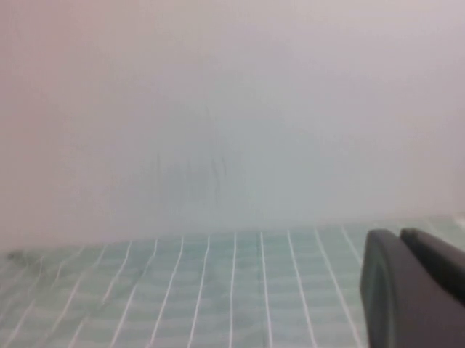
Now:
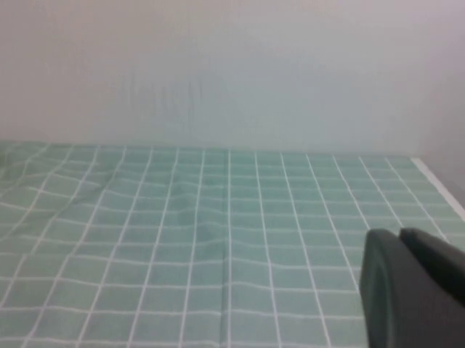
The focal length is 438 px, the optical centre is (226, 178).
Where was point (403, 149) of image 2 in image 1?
[444, 211]
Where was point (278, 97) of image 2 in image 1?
[304, 171]
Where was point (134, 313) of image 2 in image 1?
out of view
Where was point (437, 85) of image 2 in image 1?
[464, 140]
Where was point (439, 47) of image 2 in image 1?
[457, 103]
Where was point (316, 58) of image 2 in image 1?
[335, 129]
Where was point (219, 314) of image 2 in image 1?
out of view
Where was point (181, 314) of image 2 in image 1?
out of view
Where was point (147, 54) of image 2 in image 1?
[172, 145]
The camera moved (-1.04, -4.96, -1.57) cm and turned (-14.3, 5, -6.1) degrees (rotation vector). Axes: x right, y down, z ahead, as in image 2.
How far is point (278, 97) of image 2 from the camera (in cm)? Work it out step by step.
Same point in image 1: (304, 171)
Lens distortion: small
With the camera's turn undone = (304, 171) rotated by (14.3, -5, 6.1) degrees = (273, 66)
Shift in y = 66 - 97 = -31 px
Pixels from centre = 66 - 178 = -112 px
Depth = (focal length * move down - pixels from centre * move ahead) / shift = (438 * (-4.96) - (-112) * (-1.57)) / (-31) = (-2172.48 - 175.84) / (-31) = -2348.32 / (-31) = 75.8 cm
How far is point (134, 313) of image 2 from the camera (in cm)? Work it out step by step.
Same point in image 1: out of view, so can't triangulate
Depth by eye ≈ 44.4 cm
